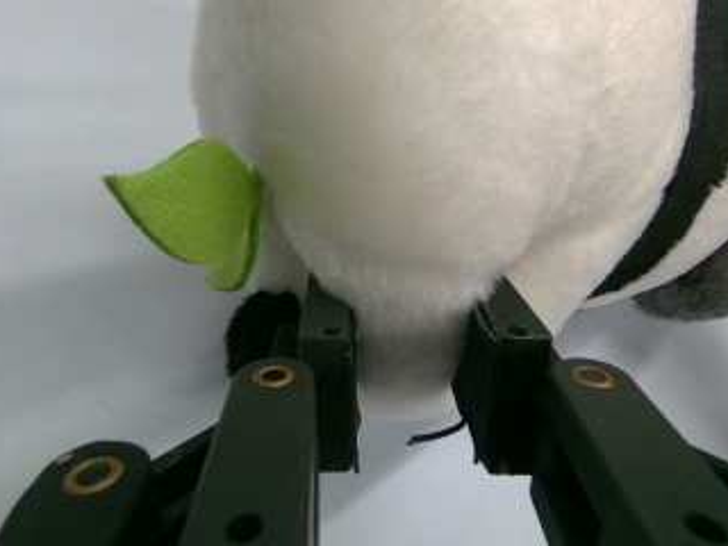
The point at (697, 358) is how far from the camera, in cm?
33 cm

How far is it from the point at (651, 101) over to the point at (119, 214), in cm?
14 cm

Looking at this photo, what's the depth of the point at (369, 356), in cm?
9 cm

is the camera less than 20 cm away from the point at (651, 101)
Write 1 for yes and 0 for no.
1

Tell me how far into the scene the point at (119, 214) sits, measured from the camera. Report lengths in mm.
147 mm

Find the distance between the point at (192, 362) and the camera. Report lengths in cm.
14 cm

